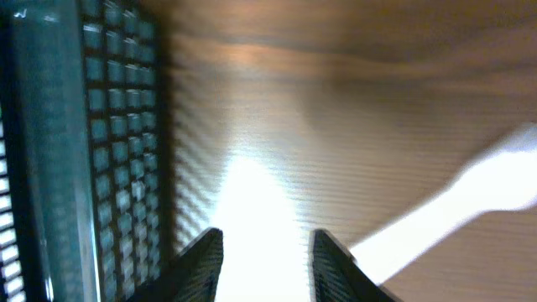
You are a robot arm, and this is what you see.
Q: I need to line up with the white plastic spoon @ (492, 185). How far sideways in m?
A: Right 0.137 m
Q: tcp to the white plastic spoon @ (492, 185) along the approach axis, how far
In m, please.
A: Roughly 0.068 m
